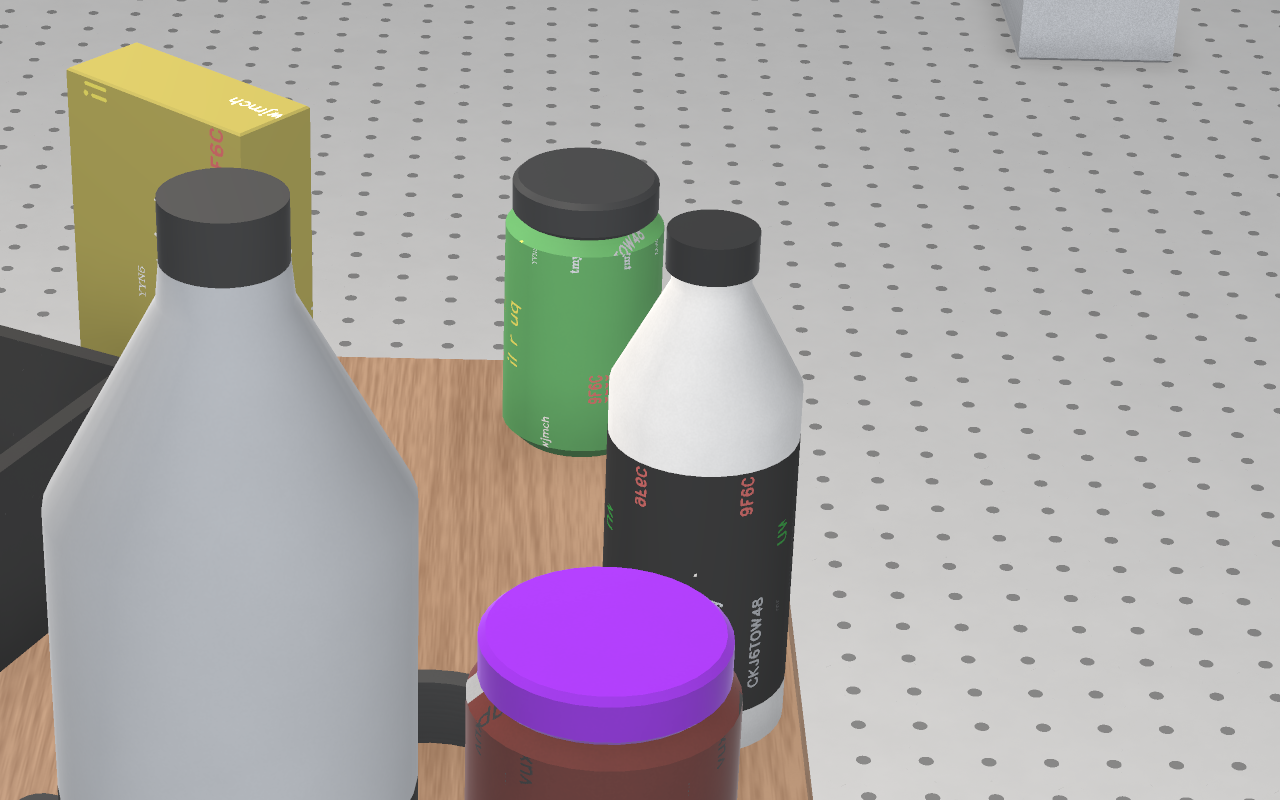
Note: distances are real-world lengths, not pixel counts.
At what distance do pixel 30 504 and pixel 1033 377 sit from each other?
2.023 meters

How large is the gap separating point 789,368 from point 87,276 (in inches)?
11.47

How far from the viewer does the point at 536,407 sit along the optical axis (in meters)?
1.258

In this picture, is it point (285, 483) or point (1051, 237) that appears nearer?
point (285, 483)

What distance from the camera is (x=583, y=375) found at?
124.6 cm

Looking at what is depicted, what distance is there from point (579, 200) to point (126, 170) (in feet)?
0.557

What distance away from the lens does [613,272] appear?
1228 mm

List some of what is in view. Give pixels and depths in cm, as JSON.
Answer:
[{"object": "bottle", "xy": [711, 448], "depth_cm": 103.8}]

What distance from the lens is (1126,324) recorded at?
3158 mm

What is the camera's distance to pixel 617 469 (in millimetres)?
1061

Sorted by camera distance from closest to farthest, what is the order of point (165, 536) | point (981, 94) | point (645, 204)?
point (165, 536), point (645, 204), point (981, 94)

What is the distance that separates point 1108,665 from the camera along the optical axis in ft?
8.598

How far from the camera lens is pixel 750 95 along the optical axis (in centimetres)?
362.5

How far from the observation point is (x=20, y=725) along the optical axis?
1095mm

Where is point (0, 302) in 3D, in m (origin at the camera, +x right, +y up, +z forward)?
(-0.608, 0.093, 3.116)

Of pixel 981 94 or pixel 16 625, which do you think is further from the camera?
pixel 981 94

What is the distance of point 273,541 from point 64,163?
8.960 feet

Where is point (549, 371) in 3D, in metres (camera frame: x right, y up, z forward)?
(-0.034, 0.011, 1.248)
